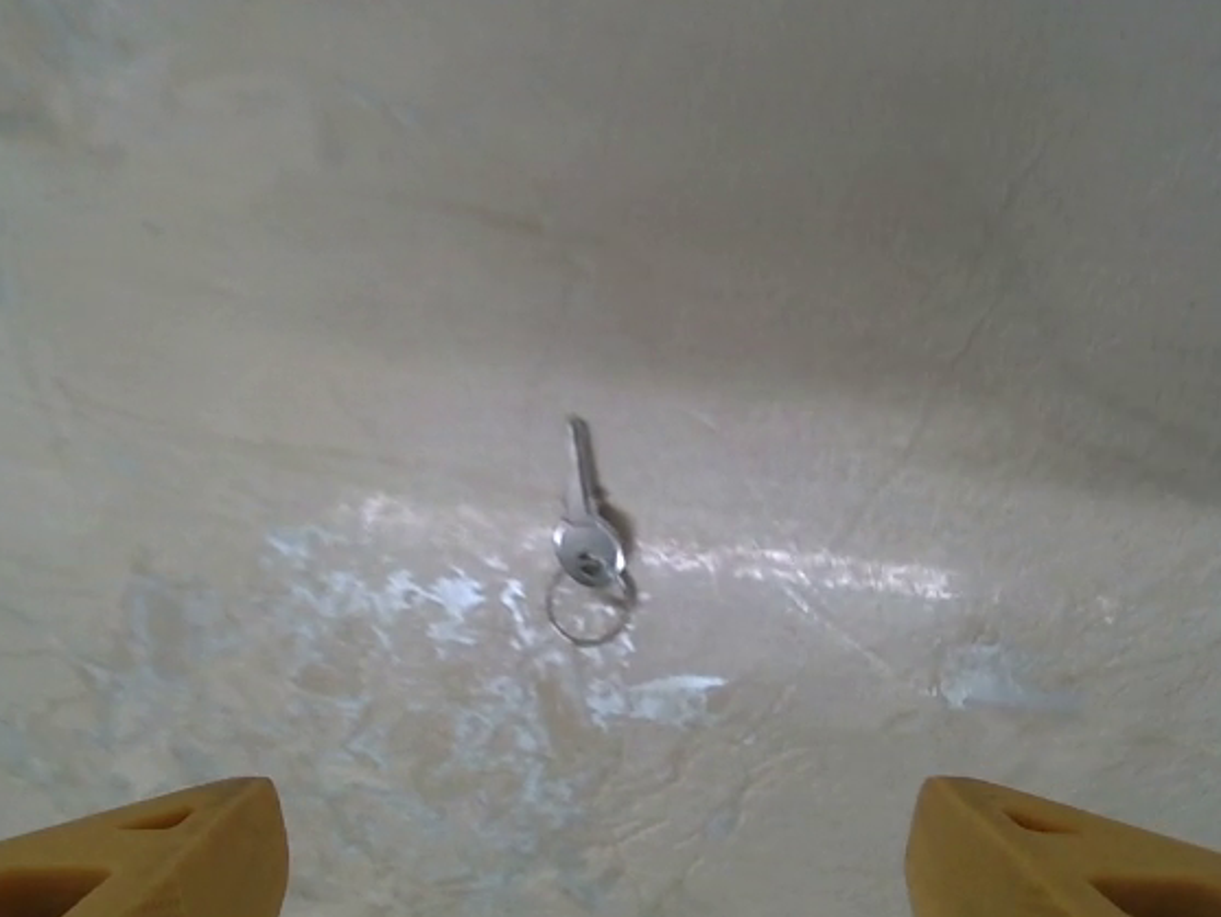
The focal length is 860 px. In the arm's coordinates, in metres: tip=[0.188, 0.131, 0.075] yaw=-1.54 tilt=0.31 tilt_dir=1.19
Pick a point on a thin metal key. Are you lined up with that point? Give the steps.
Thin metal key: at (587, 543)
Going straight down, the gripper lands at: (705, 576)
Error right in the picture ≈ -0.022 m
Error up in the picture ≈ 0.004 m
Picture right, in the arm's axes = (cos(yaw), sin(yaw)) = (cos(-1.54), sin(-1.54)) = (0.031, -1.000)
Picture up, in the arm's axes = (-sin(yaw), cos(yaw)) = (1.000, 0.031)
Move = error right × picture right + error up × picture up = -0.022 × (0.031, -1.000) + 0.004 × (1.000, 0.031) = (0.003, 0.022) m
New position = tip + move = (0.188, 0.131) + (0.003, 0.022) = (0.191, 0.153) m
Length of the move = √(0.003² + 0.022²) = 0.022 m
Lined up (within 0.02 m)? 0.022 ≥ 0.02, so no
